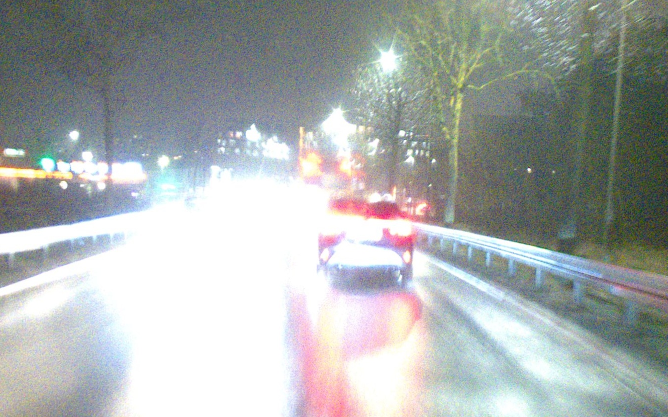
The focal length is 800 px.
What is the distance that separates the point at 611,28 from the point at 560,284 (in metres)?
5.35

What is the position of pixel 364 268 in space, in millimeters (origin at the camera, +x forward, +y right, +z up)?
(13116, 511, -938)

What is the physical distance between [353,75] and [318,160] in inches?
255

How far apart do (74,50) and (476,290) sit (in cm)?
1644

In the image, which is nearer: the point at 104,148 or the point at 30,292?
the point at 30,292

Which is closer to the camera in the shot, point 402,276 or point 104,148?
point 402,276

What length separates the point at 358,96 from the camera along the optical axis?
3819cm

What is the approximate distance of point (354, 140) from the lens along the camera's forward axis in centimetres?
5011

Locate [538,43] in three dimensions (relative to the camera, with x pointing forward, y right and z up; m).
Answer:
(13.86, 3.60, 2.77)

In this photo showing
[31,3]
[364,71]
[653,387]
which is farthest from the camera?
[364,71]

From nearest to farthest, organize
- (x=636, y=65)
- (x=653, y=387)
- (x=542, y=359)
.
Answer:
(x=653, y=387) → (x=542, y=359) → (x=636, y=65)

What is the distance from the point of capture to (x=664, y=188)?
33.3 meters

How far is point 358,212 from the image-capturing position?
43.2ft

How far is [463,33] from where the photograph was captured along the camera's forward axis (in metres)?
25.9

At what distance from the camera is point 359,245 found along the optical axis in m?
13.2

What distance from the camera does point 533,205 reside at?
41.3 meters

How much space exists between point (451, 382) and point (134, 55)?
21.4 m

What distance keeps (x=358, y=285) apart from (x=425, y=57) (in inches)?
587

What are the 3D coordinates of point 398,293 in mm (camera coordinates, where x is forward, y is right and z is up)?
(12992, 1045, -1319)

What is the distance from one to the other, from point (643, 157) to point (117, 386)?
32312 mm

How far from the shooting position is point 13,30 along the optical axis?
581 inches

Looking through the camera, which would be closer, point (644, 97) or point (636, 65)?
point (636, 65)

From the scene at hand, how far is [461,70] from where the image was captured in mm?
26120
